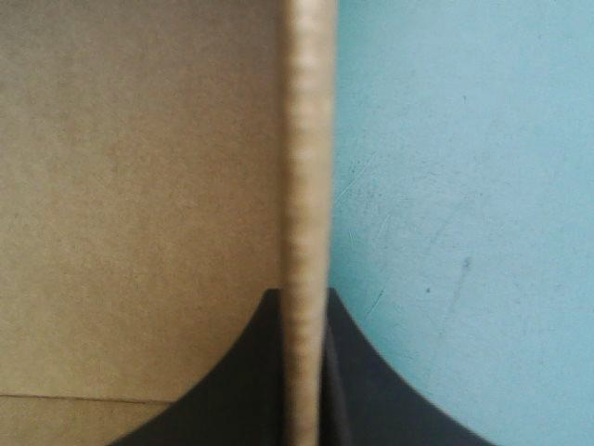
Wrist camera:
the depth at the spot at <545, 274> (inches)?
14.1 in, roughly.
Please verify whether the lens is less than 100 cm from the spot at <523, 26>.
Yes.
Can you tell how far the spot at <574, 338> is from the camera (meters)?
About 0.343 m.
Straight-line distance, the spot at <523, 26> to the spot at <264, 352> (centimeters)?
That's roughly 42.9 cm.
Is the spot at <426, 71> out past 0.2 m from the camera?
Yes.
